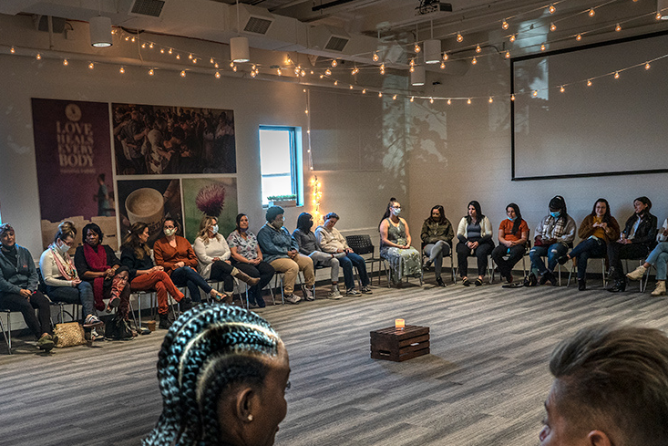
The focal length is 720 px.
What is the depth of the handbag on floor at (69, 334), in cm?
761.3
